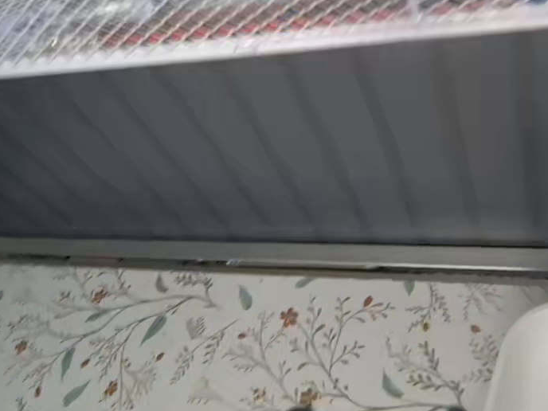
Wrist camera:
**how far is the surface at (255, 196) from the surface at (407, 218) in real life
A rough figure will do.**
Looks like 156 mm.

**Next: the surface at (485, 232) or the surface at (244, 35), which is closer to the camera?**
The surface at (244, 35) sits closer.

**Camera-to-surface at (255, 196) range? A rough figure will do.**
About 565 mm.

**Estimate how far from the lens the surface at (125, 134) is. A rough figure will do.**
Its depth is about 536 mm.

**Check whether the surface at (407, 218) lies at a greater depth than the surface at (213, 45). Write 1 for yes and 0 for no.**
1

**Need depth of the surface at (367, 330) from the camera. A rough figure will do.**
502 mm from the camera.

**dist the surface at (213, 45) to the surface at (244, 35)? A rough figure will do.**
Best guess: 13 mm.

